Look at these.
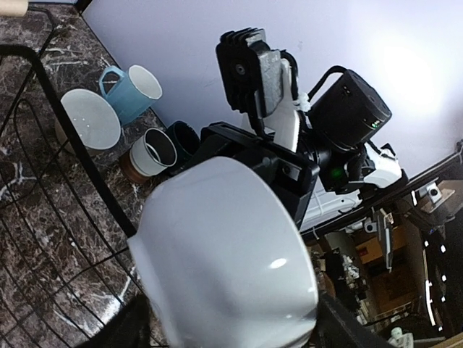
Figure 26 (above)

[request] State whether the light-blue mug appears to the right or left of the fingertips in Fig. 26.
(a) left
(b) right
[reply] a
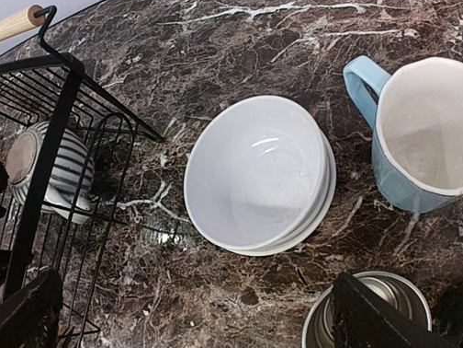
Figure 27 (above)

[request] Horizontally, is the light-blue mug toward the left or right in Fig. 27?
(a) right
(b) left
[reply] a
